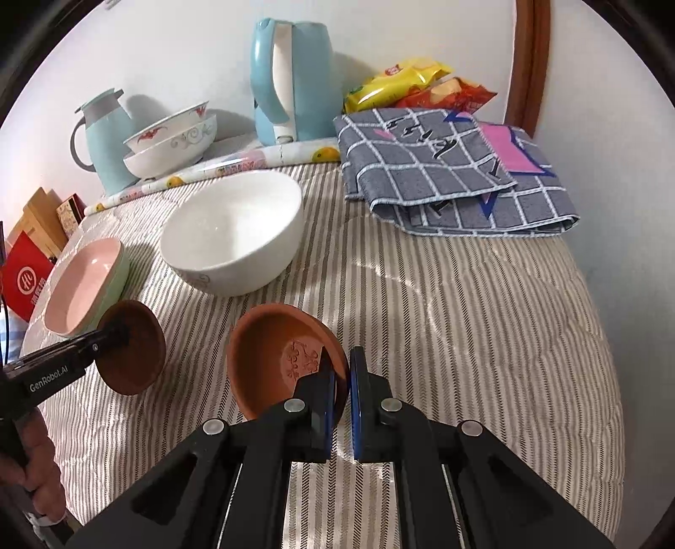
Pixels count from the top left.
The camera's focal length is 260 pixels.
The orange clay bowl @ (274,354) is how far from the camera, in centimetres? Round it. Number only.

13

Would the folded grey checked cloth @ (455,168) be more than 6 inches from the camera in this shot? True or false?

True

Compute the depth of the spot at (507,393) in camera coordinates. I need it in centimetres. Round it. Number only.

15

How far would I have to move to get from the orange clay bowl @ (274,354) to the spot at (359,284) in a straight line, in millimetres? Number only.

97

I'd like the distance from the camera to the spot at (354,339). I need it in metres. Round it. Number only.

0.18

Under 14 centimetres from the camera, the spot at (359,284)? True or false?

False

